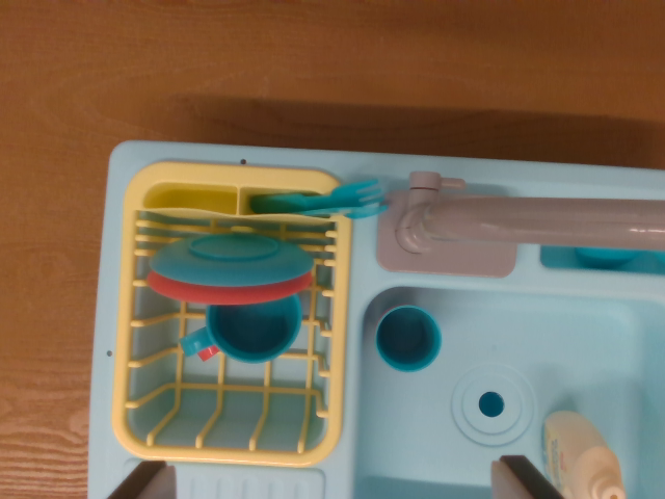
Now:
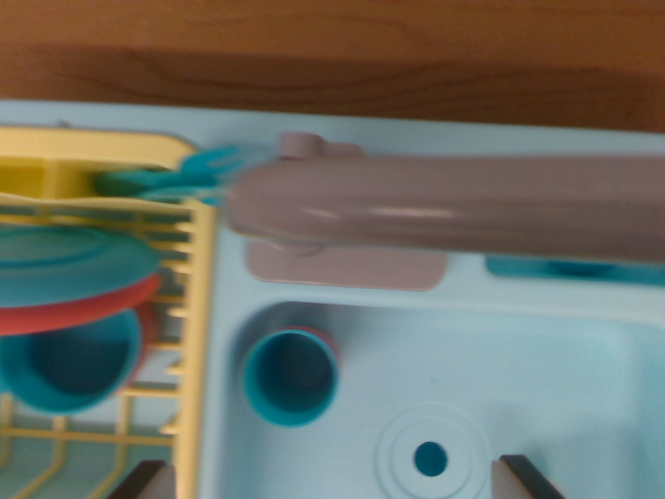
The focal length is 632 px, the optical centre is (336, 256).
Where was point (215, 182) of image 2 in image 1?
[360, 204]
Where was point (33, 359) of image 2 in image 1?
[220, 327]
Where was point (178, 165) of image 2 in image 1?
[329, 191]
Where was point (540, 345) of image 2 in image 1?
[572, 320]
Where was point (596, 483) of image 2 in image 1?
[613, 421]
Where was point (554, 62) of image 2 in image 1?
[577, 109]
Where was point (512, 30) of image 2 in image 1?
[546, 85]
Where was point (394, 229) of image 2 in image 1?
[549, 236]
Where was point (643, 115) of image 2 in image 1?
[644, 149]
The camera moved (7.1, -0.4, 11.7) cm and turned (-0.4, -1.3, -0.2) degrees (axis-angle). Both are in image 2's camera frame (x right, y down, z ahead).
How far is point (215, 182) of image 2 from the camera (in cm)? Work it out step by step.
In image 1: (360, 204)
Lens distortion: small
With the camera's turn undone = (360, 204) rotated by (0.4, 1.3, 0.2) degrees = (375, 200)
Parallax in x = 375 - 215 = 160 px
Pixels from centre = 375 - 336 = 39 px
Depth = (focal length · move right - pixels from centre · move ahead) / parallax = (632 · 7.1 - 39 · 11.7) / 160 = (4487.2 - 456.3) / 160 = 4030.9 / 160 = 25.2 cm
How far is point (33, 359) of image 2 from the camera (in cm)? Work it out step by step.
In image 1: (220, 327)
Lens distortion: small
With the camera's turn undone = (220, 327) rotated by (0.4, 1.3, 0.2) degrees = (235, 322)
Parallax in x = 235 - 33 = 202 px
Pixels from centre = 235 - 336 = -101 px
Depth = (focal length · move right - pixels from centre · move ahead) / parallax = (632 · 7.1 - (-101) · 11.7) / 202 = (4487.2 - (-1181.7)) / 202 = 5668.9 / 202 = 28.1 cm
